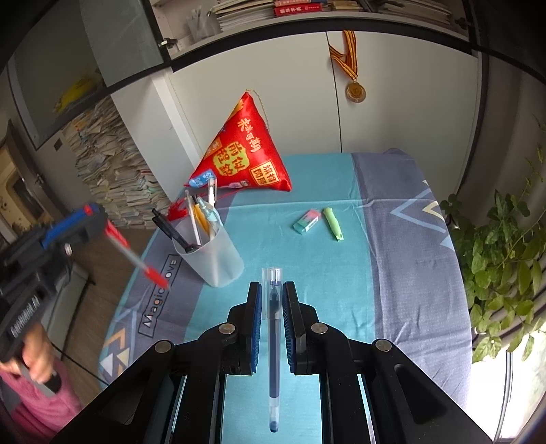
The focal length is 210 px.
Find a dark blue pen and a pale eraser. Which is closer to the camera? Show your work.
Dark blue pen: at (274, 337), depth: about 10.9 cm
Pale eraser: at (306, 221), depth: about 33.3 cm
Comparison: 10.9 < 33.3
Closer: dark blue pen
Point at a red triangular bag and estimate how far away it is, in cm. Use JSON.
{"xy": [244, 153], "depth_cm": 35.7}
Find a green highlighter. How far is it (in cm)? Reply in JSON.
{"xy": [333, 228], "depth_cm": 31.3}
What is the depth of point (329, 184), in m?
0.390
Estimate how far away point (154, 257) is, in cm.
37.3
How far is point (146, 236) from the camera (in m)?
1.282
